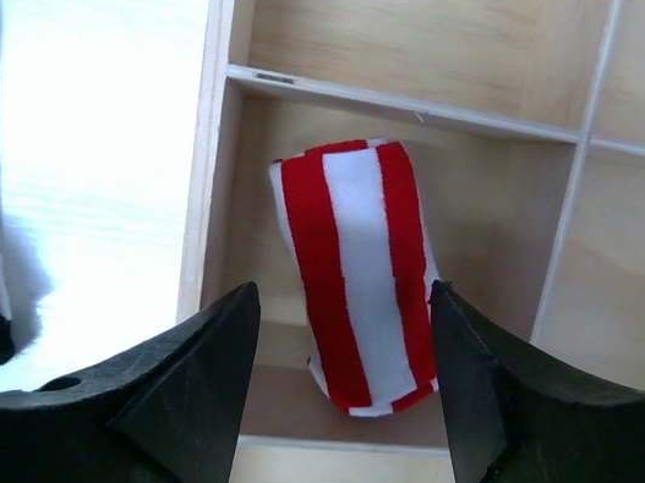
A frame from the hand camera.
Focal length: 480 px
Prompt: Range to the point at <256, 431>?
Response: 15.7 centimeters.

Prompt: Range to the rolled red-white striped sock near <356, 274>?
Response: 14.3 centimeters.

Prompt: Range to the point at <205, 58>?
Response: 13.0 centimeters.

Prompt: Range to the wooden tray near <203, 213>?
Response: 13.8 centimeters.

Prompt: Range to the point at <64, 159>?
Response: 17.9 centimeters.

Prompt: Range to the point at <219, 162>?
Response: 14.3 centimeters.

